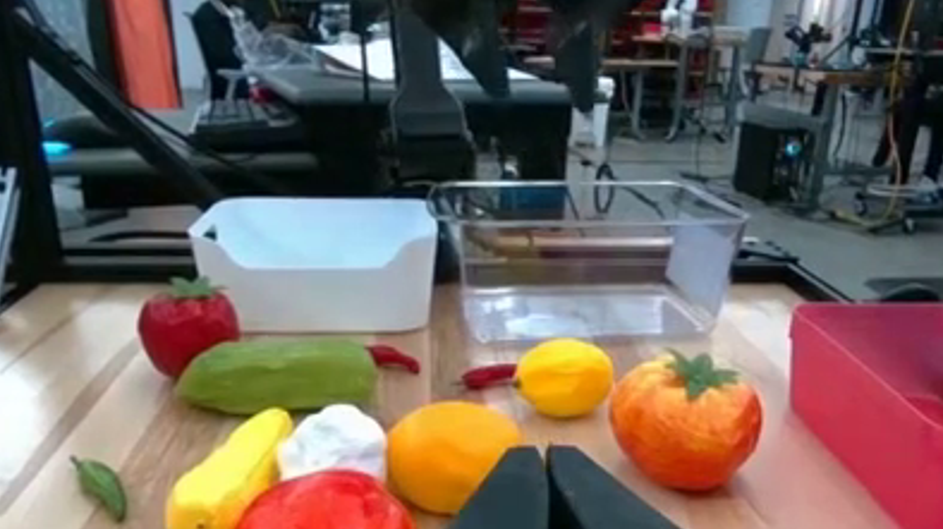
Operator: Would nudging the orange tomato at (685, 410) leftward in the camera's view give it more room from the red tomato at (185, 314)?
Robot: no
Operator: Which side of the red pepper at (489, 374), right or left in the image, would need padding to protect it from a sideways knock against the orange tomato at (685, 410)?
Robot: right
Operator: If the red tomato at (185, 314) stays put and the orange fruit at (451, 441) is nudged so they touch, which way is the orange fruit at (451, 441) nudged, right or left, as the camera sees it?
Robot: left
